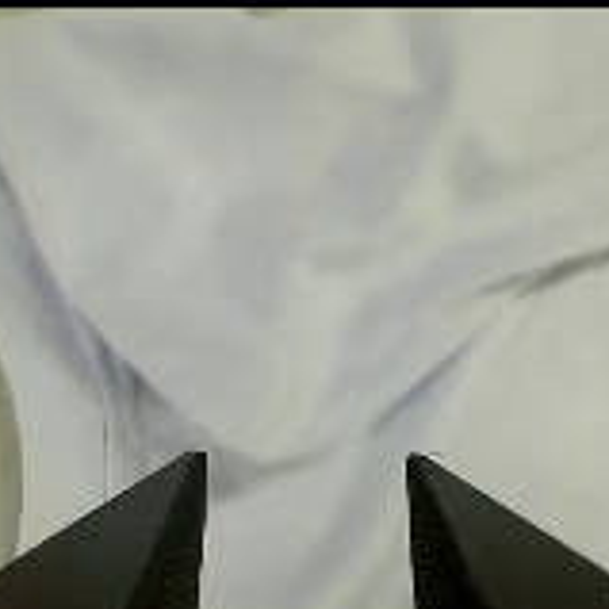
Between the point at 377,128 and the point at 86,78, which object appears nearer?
the point at 86,78

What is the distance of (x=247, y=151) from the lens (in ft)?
0.86

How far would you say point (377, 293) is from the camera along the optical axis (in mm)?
297

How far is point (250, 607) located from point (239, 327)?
98 millimetres

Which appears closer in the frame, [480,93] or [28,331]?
[28,331]

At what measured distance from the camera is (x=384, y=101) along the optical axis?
28.2 centimetres

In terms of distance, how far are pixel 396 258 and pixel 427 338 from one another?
0.106 ft

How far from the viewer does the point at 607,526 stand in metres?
0.39

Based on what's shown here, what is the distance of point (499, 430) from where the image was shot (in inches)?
13.40

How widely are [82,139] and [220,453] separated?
0.10 metres

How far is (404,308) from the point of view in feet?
1.00

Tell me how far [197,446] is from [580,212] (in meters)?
0.16

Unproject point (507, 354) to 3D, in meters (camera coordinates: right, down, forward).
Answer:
(0.074, 0.018, 0.333)

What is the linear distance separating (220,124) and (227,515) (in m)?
0.12

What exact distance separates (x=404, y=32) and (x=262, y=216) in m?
0.07

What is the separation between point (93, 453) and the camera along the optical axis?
0.855 feet

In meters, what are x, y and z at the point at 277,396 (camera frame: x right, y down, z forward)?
(-0.008, 0.029, 0.287)

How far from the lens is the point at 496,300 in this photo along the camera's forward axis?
12.75 inches

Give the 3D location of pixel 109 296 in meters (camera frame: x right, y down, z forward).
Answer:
(-0.053, -0.002, 0.252)

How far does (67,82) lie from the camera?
0.23 meters
